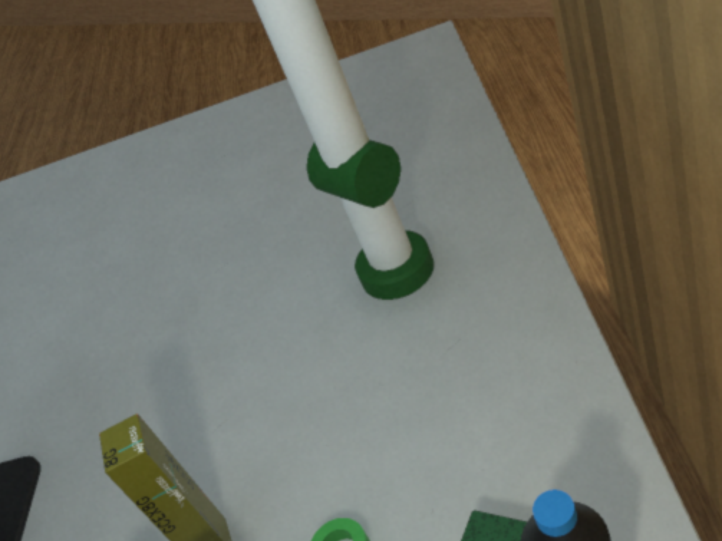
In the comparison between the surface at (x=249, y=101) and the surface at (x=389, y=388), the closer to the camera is the surface at (x=389, y=388).
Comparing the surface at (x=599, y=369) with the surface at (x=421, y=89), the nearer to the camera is the surface at (x=599, y=369).
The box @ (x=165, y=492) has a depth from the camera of 792 millimetres.
